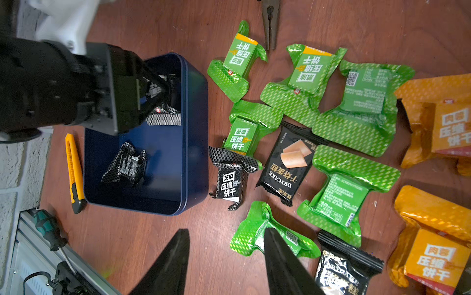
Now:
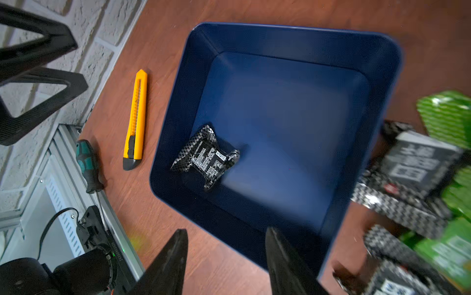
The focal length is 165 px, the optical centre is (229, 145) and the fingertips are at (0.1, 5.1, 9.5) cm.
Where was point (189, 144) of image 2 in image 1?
[113, 159]
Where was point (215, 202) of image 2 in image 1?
[137, 193]
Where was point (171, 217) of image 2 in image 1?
[119, 228]
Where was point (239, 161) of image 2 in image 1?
[155, 158]
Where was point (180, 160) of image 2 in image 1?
[108, 173]
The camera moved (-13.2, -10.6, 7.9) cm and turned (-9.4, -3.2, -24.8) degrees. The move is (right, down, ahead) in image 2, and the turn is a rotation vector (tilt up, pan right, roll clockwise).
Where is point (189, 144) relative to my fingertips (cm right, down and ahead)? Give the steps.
Match in image 1: (113, 159)
Lens distortion: small
With the camera's turn undone = (113, 159) rotated by (9.4, 3.2, 24.8) degrees = (134, 85)
Disparity in y = 85 - 144 = -59 px
Pixels from centre = 85 - 145 = -60 px
Depth = (focal length × move down - pixels from centre × move ahead) / disparity = (165 × (-10.6) - (-60) × 7.9) / (-59) = (-1749 - (-474)) / (-59) = -1275 / (-59) = 21.6 cm
Right of the camera = (x - centre x) × depth / focal length = (189 - 229) × 21.6 / 165 = -5.2 cm
Down from the camera = (y - centre y) × depth / focal length = (144 - 145) × 21.6 / 165 = -0.1 cm
From the fingertips = (right, down, depth) - fingertips = (-5.2, -0.1, 21.6) - (0.1, 5.1, 9.5) = (-5.3, -5.2, 12.1) cm
Between the fingers? no
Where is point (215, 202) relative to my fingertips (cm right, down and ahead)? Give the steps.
Match in image 1: (137, 193)
Lens distortion: small
With the camera's turn undone = (137, 193) rotated by (9.4, 3.2, 24.8) degrees = (144, 126)
Disparity in y = 126 - 202 = -76 px
Pixels from centre = 126 - 145 = -19 px
Depth = (focal length × move down - pixels from centre × move ahead) / disparity = (165 × (-10.6) - (-19) × 7.9) / (-76) = (-1749 - (-150.1)) / (-76) = -1598.9 / (-76) = 21.0 cm
Right of the camera ≈ -1.9 cm
Down from the camera ≈ 6.7 cm
From the fingertips = (right, down, depth) - fingertips = (-1.9, 6.7, 21.0) - (0.1, 5.1, 9.5) = (-2.0, 1.6, 11.5) cm
Between the fingers? no
